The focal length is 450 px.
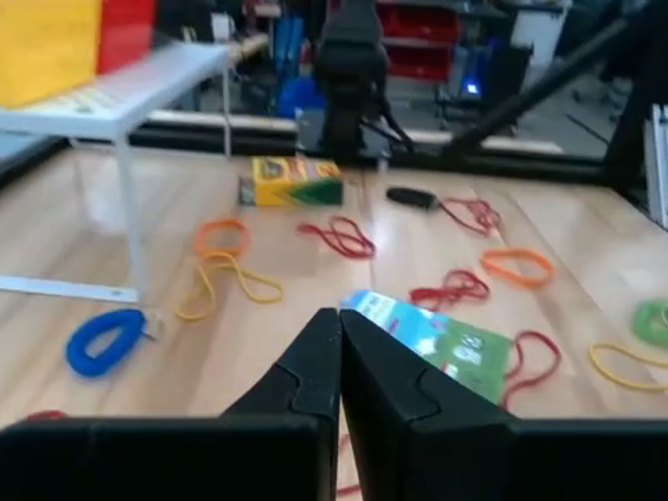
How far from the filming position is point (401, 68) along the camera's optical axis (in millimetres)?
3597

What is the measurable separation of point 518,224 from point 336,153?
23.5cm

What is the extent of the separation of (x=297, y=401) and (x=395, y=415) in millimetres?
14

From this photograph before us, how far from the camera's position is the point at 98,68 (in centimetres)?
33.5

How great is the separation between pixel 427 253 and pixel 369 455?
35.9 centimetres

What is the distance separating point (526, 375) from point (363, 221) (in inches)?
8.68

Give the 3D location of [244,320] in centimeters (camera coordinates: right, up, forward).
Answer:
(-6.5, -5.0, 32.0)

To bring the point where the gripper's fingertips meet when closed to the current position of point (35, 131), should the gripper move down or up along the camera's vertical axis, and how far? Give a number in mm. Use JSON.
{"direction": "up", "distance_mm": 90}

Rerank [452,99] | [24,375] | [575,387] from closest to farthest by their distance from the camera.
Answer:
[24,375], [575,387], [452,99]

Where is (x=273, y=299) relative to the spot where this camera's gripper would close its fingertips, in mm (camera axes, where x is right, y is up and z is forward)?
(-48, -18, 234)

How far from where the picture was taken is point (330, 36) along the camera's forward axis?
1.716 feet

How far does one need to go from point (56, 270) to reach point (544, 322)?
387 millimetres

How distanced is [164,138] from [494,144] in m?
0.464

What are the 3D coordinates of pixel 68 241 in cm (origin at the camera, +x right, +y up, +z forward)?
(-23.6, 0.8, 38.3)

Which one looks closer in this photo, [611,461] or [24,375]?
[611,461]

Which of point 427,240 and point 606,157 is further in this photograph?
point 606,157

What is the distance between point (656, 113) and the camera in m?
0.563

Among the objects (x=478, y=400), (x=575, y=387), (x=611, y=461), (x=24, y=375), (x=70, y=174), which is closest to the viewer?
(x=611, y=461)

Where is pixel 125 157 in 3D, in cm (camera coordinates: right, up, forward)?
(-13.1, 5.8, 27.3)

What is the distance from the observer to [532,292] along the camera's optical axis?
39.0cm

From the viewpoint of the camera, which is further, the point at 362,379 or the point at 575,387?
the point at 575,387

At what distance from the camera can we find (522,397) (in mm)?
288

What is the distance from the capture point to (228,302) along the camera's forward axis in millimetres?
335

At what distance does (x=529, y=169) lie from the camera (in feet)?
2.005

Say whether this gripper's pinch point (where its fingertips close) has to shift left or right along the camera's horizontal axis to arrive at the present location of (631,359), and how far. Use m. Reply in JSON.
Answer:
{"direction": "right", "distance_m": 0.206}

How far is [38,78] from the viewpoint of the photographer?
26.2cm

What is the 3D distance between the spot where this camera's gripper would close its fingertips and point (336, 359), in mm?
31
